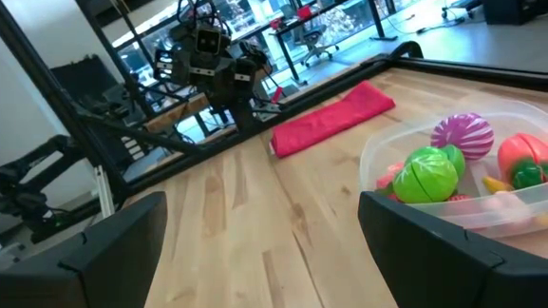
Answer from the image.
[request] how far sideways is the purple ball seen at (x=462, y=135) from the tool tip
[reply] right by 215 millimeters
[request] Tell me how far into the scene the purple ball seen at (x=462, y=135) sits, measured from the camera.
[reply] ~316 millimeters
